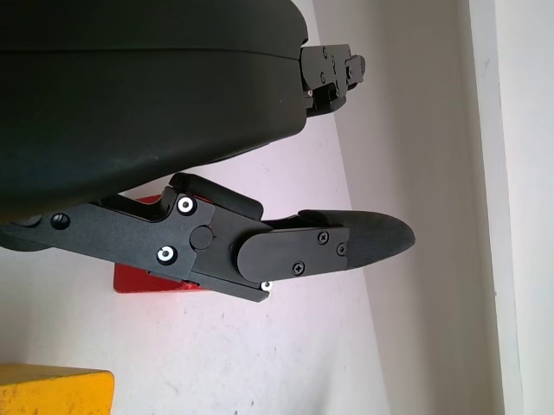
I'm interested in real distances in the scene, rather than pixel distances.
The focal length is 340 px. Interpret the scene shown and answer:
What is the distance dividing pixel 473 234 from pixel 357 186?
0.184 meters

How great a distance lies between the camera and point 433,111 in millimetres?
479

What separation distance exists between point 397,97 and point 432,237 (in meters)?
0.221

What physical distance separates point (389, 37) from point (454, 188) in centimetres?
23.5

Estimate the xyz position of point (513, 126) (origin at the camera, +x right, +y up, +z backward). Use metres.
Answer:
(0.314, 0.104, -0.445)

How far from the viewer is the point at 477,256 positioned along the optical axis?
498mm

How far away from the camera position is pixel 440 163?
49.3cm

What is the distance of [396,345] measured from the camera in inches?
24.21

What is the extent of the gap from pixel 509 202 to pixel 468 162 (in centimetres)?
7.5

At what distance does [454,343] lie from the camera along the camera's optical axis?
0.557 metres

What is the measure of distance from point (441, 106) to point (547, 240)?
0.798 feet

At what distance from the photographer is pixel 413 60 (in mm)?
472

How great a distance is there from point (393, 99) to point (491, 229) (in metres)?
0.230

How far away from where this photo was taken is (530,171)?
1.497 feet

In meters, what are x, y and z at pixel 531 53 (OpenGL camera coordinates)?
(0.320, 0.191, -0.424)

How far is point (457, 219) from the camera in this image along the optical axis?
0.500m

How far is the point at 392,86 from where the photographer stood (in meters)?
0.500

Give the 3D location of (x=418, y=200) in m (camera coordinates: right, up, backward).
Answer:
(0.219, 0.007, -0.523)
